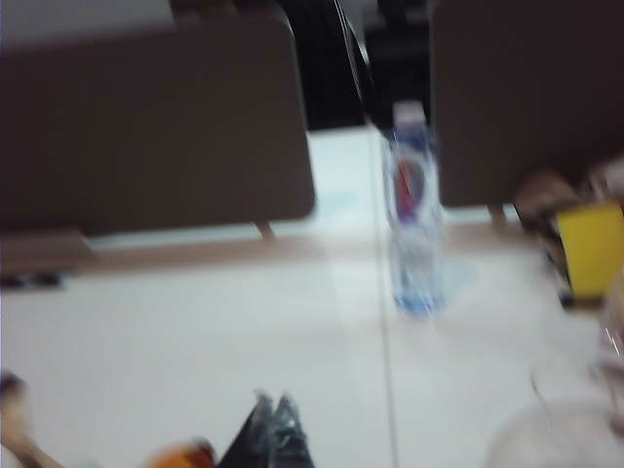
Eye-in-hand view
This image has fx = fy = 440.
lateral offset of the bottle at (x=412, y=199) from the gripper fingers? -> 10.5 cm to the right, more or less.
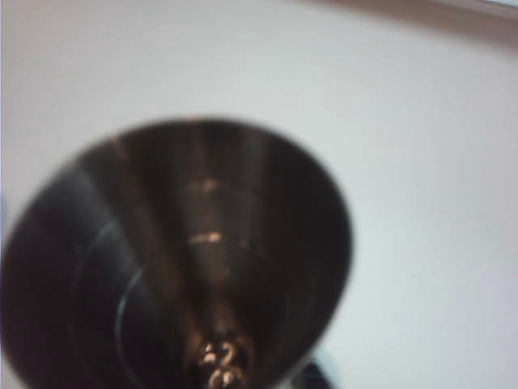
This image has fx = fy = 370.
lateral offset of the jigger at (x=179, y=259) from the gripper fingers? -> 3.6 cm to the left, more or less.
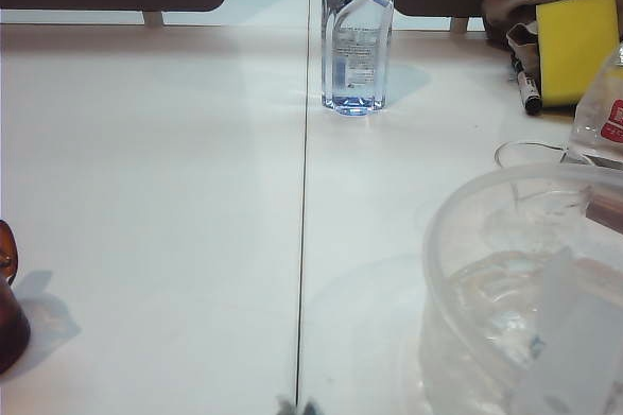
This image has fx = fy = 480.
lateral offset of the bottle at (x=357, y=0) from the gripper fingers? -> 1.0 cm to the right, more or less.
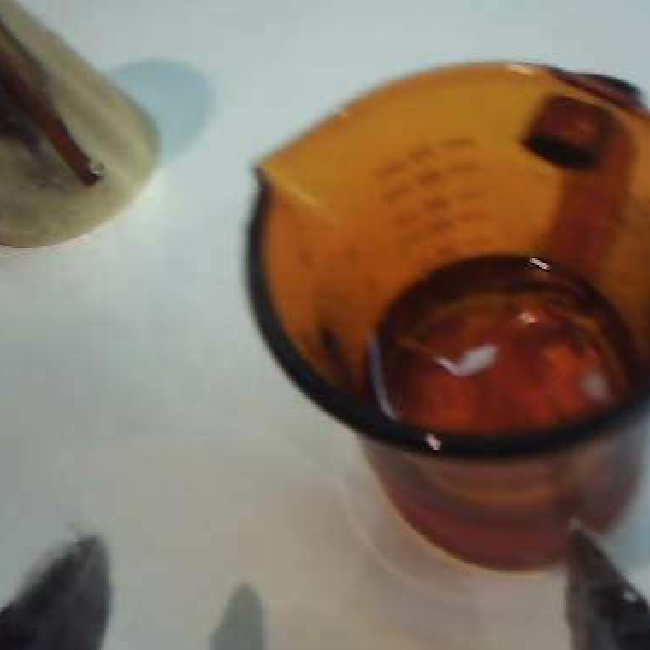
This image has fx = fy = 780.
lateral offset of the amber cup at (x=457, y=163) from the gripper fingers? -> 1.5 cm to the right, more or less.
